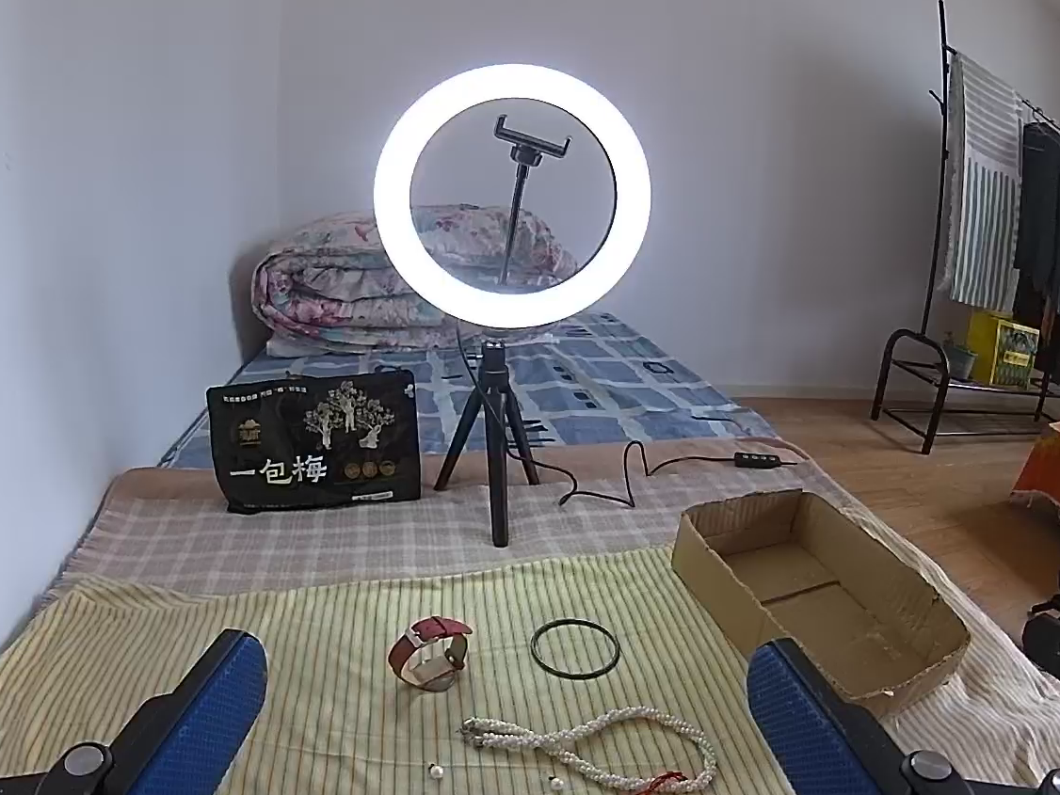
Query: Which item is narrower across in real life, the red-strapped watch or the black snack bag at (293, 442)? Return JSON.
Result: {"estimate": "red-strapped watch"}
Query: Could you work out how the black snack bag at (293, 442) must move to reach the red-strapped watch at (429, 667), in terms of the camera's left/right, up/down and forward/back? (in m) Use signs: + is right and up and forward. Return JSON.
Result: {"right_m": 0.173, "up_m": -0.179, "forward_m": -0.186}
